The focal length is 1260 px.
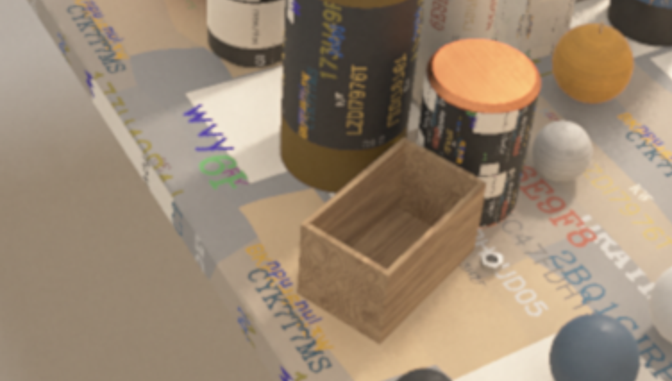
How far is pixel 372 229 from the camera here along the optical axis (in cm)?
83.6

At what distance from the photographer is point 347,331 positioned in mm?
776

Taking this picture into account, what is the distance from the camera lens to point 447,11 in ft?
2.833

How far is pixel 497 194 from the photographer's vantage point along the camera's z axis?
2.697 feet

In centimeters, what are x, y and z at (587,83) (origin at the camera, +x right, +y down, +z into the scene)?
(18.5, -7.9, 91.7)

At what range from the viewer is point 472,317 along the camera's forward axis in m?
0.789

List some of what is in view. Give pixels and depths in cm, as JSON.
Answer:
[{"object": "can", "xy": [481, 117], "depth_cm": 77.2}]

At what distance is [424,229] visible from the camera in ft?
2.751

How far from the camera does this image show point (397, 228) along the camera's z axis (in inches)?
33.01

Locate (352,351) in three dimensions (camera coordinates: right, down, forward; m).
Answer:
(0.010, 0.096, 0.765)

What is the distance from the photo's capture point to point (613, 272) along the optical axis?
2.699 feet
